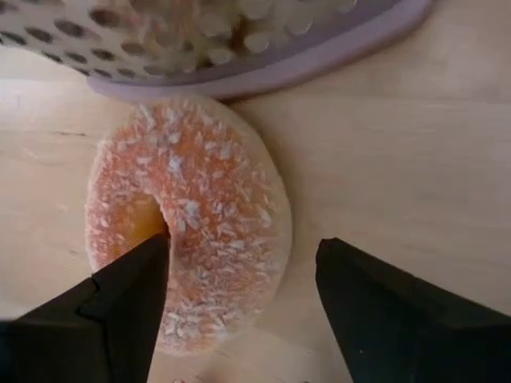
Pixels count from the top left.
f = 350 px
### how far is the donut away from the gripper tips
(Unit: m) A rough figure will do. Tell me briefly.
About 0.02 m from the donut.

